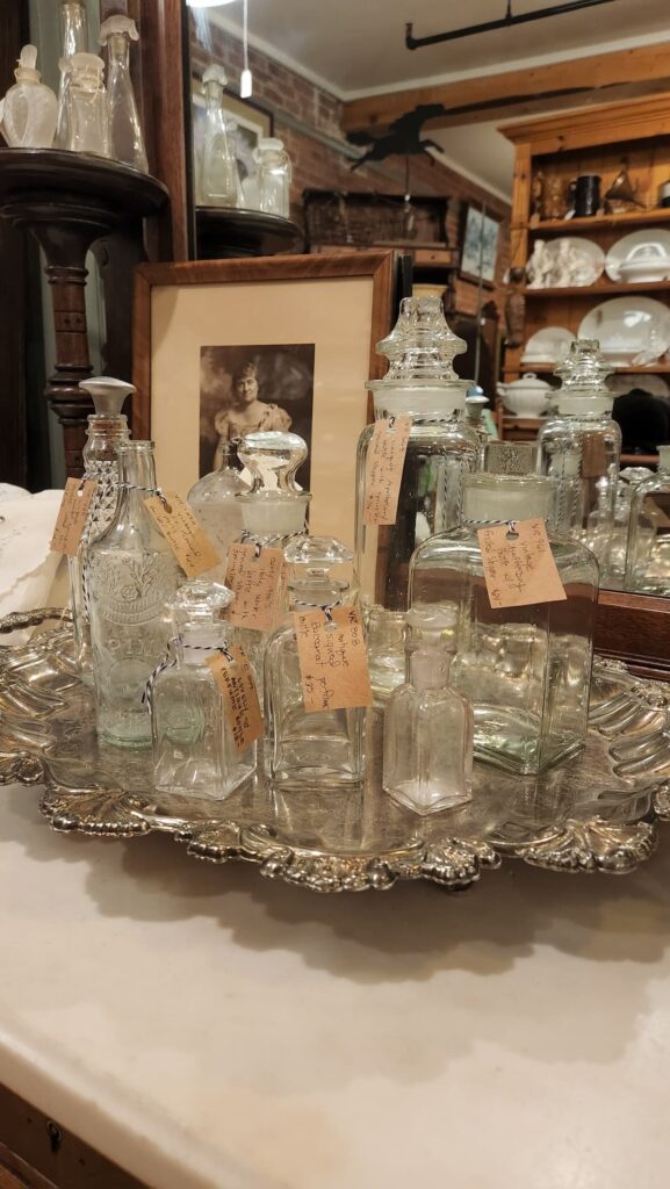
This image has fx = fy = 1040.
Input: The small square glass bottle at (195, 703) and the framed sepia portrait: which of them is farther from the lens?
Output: The framed sepia portrait
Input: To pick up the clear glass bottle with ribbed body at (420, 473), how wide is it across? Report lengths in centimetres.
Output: 7.6 cm
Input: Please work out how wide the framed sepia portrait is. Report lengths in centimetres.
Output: 23.4 cm
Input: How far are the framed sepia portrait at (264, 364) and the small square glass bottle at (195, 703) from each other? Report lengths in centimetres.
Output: 44.9 cm
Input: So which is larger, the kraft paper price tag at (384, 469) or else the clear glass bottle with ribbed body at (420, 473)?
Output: The clear glass bottle with ribbed body
